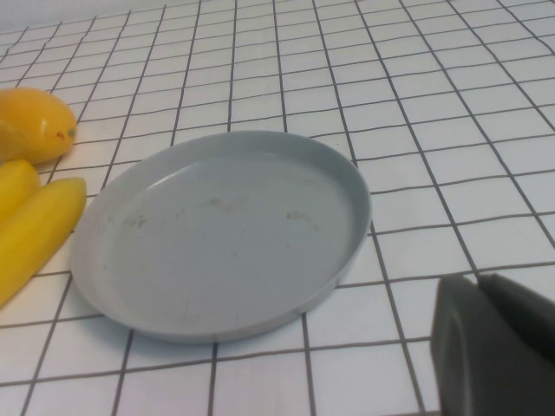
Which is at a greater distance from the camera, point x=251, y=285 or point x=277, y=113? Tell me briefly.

Looks like point x=277, y=113.

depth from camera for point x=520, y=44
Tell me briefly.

0.517 meters from the camera.

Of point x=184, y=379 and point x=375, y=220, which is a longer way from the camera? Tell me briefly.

It's point x=375, y=220.

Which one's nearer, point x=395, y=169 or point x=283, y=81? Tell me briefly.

That's point x=395, y=169.

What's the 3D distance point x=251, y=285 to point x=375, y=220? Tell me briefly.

I'd say 0.095 meters.

